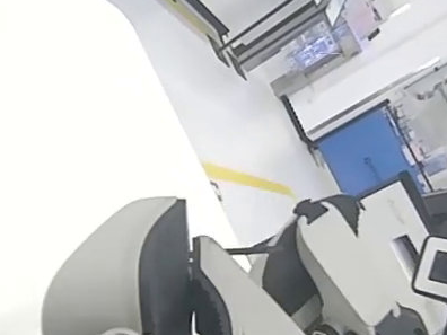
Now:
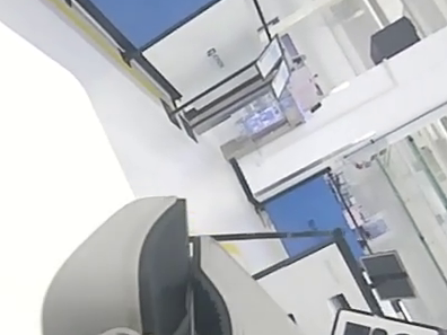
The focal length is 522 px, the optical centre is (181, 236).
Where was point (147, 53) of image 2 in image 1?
out of view
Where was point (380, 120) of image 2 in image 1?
[446, 44]
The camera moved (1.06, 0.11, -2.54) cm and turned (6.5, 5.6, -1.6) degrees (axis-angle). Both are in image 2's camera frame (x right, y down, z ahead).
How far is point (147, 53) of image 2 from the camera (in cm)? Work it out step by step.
Match in image 1: out of view, so can't triangulate
Depth by eye ≈ 339.6 cm
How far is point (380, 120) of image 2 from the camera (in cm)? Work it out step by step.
Match in image 1: (446, 44)
Lens distortion: small
With the camera's turn undone = (446, 44) rotated by (-6.5, -5.6, 1.6) degrees = (381, 122)
Shift in y = 122 - 120 = 2 px, too small to triangulate
Depth by eye ≈ 311.6 cm
